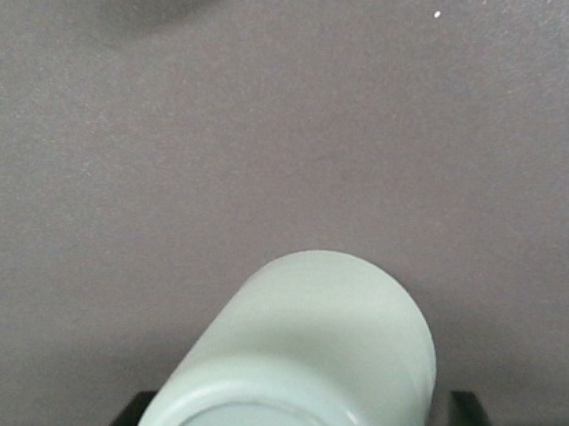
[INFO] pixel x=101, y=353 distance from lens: 20.0 centimetres
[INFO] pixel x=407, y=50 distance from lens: 17.1 centimetres
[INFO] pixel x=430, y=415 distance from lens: 17.7 centimetres
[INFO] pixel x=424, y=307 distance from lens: 17.5 centimetres
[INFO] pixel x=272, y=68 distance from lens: 18.1 centimetres
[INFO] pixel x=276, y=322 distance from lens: 12.3 centimetres
